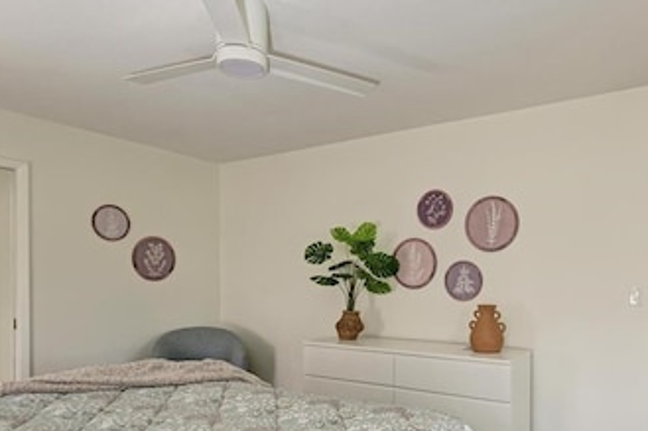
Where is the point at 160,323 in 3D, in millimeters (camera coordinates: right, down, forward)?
(-1399, 981, 4596)

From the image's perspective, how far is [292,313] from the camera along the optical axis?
15.1ft

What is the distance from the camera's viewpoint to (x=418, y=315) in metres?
3.80

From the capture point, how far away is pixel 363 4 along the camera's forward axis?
2.23 meters

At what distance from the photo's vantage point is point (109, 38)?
270cm

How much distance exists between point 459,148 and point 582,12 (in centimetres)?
161

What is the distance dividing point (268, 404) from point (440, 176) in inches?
90.2

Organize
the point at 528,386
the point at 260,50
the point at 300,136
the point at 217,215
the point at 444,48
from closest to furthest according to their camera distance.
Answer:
the point at 260,50 → the point at 444,48 → the point at 528,386 → the point at 300,136 → the point at 217,215

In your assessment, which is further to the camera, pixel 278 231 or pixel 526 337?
pixel 278 231

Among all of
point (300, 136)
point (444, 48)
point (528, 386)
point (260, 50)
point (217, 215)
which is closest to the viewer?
point (260, 50)

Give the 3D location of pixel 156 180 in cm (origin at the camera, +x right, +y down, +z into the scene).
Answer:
(-141, -27, 471)

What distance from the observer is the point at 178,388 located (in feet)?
8.26

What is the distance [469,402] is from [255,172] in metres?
3.00

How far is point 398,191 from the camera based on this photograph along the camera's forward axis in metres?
4.02

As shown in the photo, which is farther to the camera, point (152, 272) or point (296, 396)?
point (152, 272)

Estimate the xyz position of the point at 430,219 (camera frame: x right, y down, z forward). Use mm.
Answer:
(838, 41, 3809)

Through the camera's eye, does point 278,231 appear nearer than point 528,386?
No

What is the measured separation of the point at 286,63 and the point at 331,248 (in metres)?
2.06

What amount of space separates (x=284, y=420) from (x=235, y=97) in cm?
219

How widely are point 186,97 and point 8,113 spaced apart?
1343 mm

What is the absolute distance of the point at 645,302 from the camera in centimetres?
278

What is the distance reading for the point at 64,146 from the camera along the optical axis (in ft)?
13.7

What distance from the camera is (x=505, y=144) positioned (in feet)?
11.5
